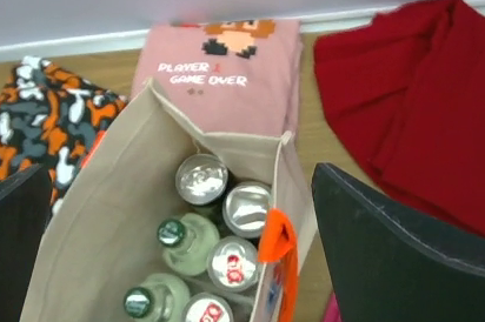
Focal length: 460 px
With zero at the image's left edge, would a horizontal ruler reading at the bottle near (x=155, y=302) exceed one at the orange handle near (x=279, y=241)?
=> no
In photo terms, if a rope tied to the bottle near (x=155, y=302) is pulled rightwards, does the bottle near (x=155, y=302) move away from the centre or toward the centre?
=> toward the centre
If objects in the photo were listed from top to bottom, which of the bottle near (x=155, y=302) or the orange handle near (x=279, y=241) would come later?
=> the bottle
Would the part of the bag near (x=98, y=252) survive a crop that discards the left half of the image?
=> no
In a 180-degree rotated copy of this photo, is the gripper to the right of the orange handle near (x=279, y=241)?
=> yes
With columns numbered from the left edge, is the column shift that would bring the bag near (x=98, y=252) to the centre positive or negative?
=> positive
